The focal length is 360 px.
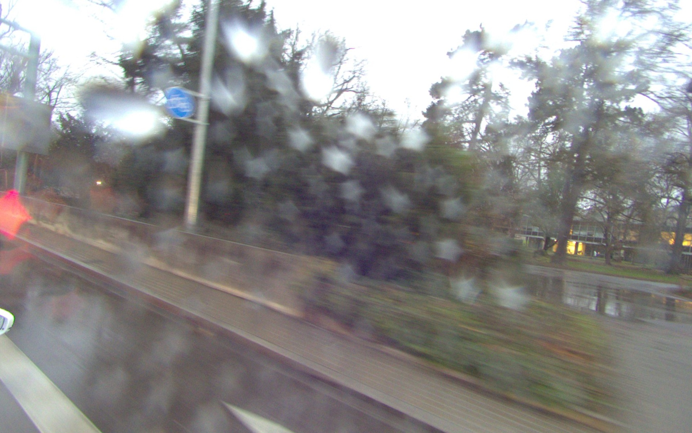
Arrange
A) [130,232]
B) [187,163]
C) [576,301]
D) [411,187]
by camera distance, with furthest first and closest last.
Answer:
1. [187,163]
2. [130,232]
3. [576,301]
4. [411,187]

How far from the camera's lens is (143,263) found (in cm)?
733

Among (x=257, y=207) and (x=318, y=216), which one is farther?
(x=257, y=207)

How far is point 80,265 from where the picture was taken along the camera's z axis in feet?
22.5

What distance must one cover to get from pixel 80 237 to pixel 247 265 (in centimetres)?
634

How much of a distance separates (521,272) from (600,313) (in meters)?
2.70

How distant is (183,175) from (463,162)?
23.3 ft

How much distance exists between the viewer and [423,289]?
16.3 feet

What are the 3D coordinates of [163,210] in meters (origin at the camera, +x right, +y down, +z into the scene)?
(-5.19, -0.42, 10.02)

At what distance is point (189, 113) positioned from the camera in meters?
7.35

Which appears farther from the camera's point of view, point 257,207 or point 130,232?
point 257,207

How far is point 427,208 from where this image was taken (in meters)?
5.50

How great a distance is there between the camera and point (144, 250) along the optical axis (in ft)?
24.1

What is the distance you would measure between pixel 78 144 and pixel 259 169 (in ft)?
57.0

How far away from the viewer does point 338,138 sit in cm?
599

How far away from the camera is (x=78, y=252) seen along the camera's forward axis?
871 centimetres

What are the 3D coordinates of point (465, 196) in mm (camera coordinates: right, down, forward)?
(1897, -466, 5711)

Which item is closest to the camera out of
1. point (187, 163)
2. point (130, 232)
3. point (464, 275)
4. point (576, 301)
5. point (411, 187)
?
point (411, 187)

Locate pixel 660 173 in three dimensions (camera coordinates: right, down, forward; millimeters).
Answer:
(13400, -2154, 15216)

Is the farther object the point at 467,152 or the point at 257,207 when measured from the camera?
the point at 257,207

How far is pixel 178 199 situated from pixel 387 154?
663 centimetres

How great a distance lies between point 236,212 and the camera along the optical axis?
30.3 ft

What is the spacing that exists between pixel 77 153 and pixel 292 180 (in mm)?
20833
